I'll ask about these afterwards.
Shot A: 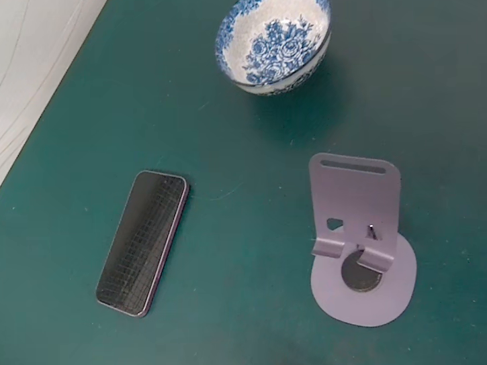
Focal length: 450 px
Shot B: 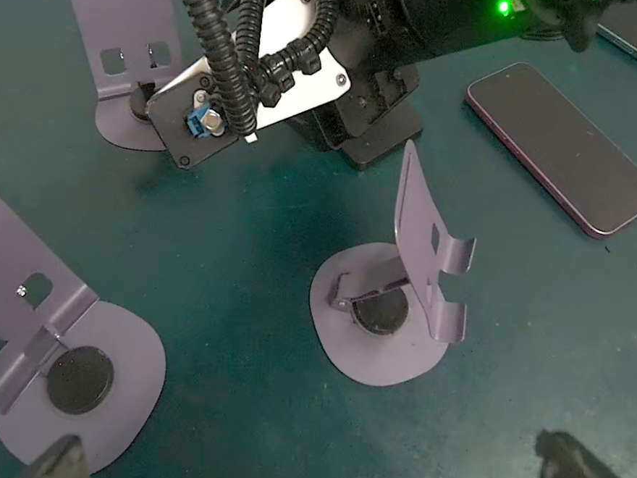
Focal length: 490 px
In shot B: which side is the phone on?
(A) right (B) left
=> A
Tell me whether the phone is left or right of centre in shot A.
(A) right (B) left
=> B
